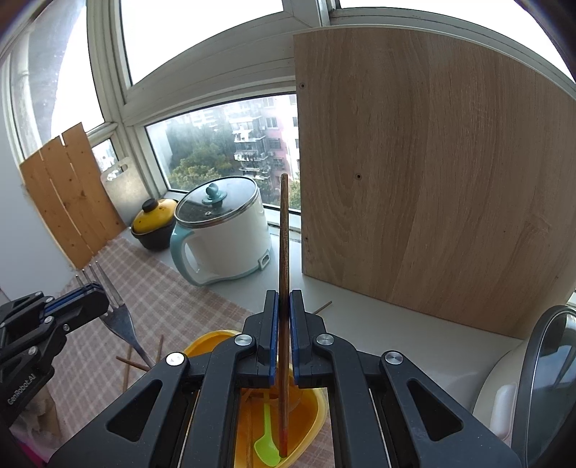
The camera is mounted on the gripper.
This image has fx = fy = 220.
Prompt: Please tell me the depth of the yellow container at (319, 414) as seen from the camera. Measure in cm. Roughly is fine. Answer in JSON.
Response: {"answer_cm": 13}

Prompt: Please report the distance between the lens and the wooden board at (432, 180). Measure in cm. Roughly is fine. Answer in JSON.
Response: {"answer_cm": 22}

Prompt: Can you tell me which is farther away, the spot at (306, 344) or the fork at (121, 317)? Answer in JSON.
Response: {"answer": "fork at (121, 317)"}

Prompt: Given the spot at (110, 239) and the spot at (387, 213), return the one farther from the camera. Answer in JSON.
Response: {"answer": "spot at (110, 239)"}

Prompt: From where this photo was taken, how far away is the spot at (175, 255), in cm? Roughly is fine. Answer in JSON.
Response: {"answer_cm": 35}

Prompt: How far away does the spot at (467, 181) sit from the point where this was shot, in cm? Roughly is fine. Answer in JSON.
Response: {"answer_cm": 19}

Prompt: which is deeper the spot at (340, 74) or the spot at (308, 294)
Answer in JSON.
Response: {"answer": "spot at (308, 294)"}

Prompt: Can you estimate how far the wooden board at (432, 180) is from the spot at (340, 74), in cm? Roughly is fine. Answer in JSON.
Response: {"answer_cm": 17}

